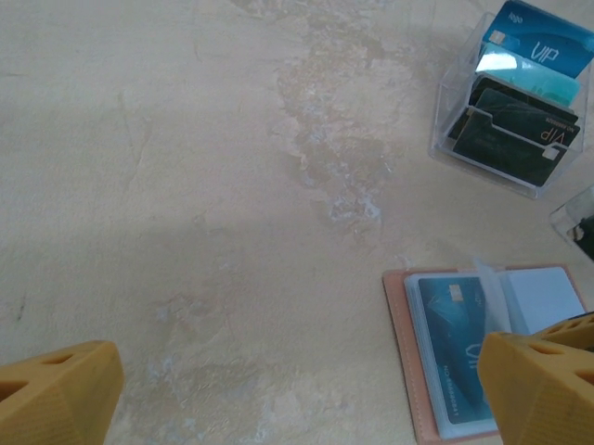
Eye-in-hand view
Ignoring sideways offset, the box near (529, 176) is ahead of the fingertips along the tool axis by 8.7 inches.
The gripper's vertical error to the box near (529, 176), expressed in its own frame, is 1.1 inches down.
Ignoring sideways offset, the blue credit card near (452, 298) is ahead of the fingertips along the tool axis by 4.9 inches.
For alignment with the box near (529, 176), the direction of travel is right.
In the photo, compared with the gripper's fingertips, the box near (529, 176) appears higher.
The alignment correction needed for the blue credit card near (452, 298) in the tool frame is 4.1 inches to the right and 3.2 inches down.
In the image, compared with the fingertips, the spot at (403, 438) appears lower.
